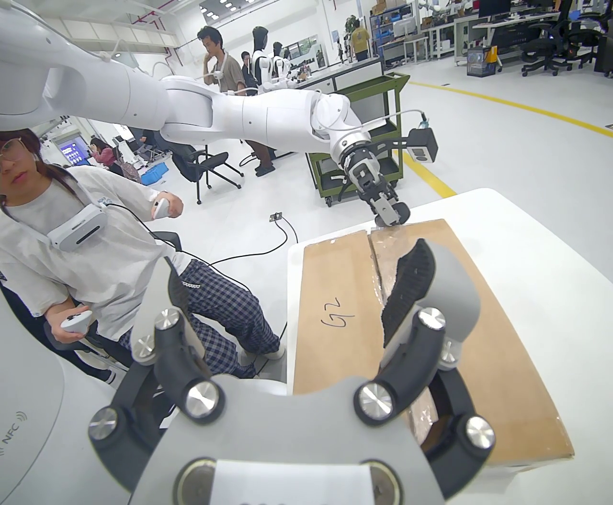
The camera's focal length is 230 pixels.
Input: Now determine: the point at (200,375) or the point at (195,201), which is farther from the camera?
a: the point at (200,375)
b: the point at (195,201)
Output: b
Input: Which one is farther, camera-wise: the point at (282,80) or the point at (315,35)?
a: the point at (315,35)
b: the point at (282,80)
Output: a
Input: From the point at (200,375), how far is the point at (254,112)?
a: 0.48m
b: 0.29m
Output: a
